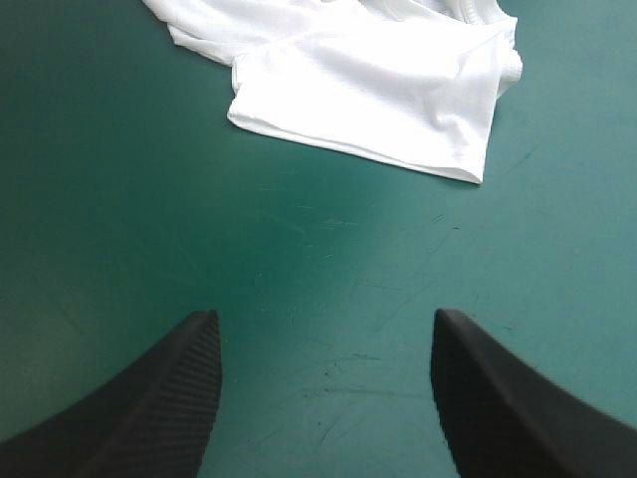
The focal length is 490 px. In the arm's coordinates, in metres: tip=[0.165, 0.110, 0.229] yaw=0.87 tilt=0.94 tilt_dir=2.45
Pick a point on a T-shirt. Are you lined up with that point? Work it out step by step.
T-shirt: pixel (388, 90)
Spot straight below the gripper: (319, 444)
Gap right in the picture ≈ 0.047 m
Gap up in the picture ≈ 0.244 m
Picture right, in the arm's axes = (cos(yaw), sin(yaw)) = (cos(0.87), sin(0.87)) = (0.645, 0.764)
Picture up, in the arm's axes = (-sin(yaw), cos(yaw)) = (-0.764, 0.645)
Move = gap right · picture right + gap up · picture up = 0.047 · (0.645, 0.764) + 0.244 · (-0.764, 0.645) = (-0.156, 0.193) m
Target = tip + move = (0.165, 0.110) + (-0.156, 0.193) = (0.009, 0.303) m
Distance to move = √((-0.156)² + 0.193²) = 0.248 m
Lined up (within 0.02 m)? 0.248 ≥ 0.02, so no
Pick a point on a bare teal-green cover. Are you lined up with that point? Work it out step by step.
Bare teal-green cover: pixel (150, 199)
Spot straight below the gripper: (319, 444)
Gap right in the picture ≈ -0.115 m
Gap up in the picture ≈ 0.145 m
Picture right, in the arm's axes = (cos(yaw), sin(yaw)) = (cos(0.87), sin(0.87)) = (0.645, 0.764)
Picture up, in the arm's axes = (-sin(yaw), cos(yaw)) = (-0.764, 0.645)
Move = gap right · picture right + gap up · picture up = -0.115 · (0.645, 0.764) + 0.145 · (-0.764, 0.645) = (-0.185, 0.006) m
Target = tip + move = (0.165, 0.110) + (-0.185, 0.006) = (-0.020, 0.116) m
Distance to move = √((-0.185)² + 0.006²) = 0.185 m
Lined up (within 0.02 m)? 0.185 ≥ 0.02, so no
